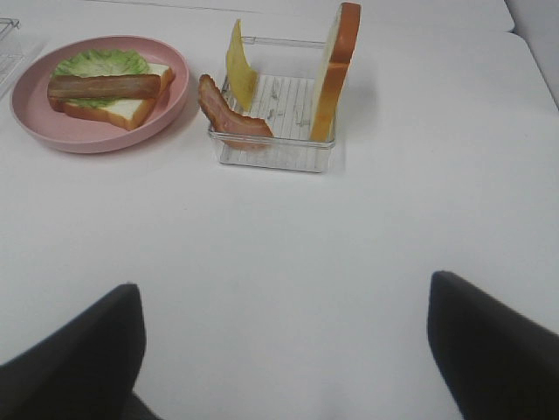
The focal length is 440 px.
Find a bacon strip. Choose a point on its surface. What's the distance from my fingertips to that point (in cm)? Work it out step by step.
Where the fingertips would meet: pixel (280, 308), depth ≈ 12.0 cm
Bacon strip: pixel (134, 87), depth ≈ 51.9 cm
Ahead = object depth − fingertip depth = 51.9 − 12.0 = 39.9 cm
Right of the fingertips ≈ -17.1 cm
Down from the fingertips ≈ -15.8 cm
Distance = √(ahead² + right² + down²) = √(39.9² + (-17.1)² + (-15.8)²) = 46.2 cm
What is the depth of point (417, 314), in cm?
37.4
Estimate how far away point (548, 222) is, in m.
0.44
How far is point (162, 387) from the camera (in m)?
0.33
